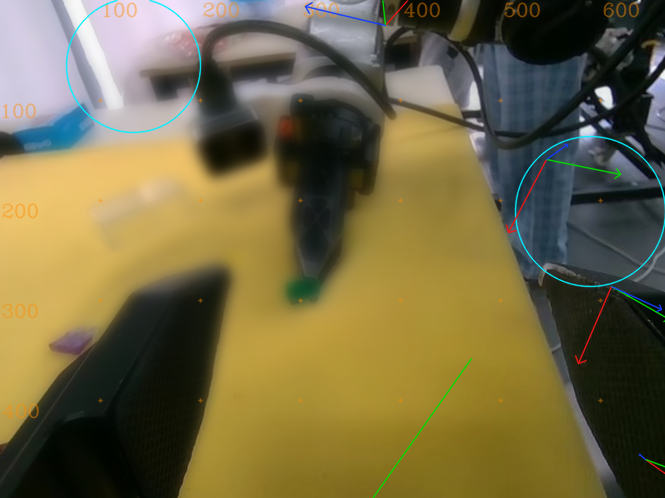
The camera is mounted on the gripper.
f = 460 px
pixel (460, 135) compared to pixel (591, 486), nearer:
pixel (591, 486)
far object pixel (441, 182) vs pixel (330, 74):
pixel (441, 182)
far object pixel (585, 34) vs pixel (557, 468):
pixel (585, 34)
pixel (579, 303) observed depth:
8.8 cm
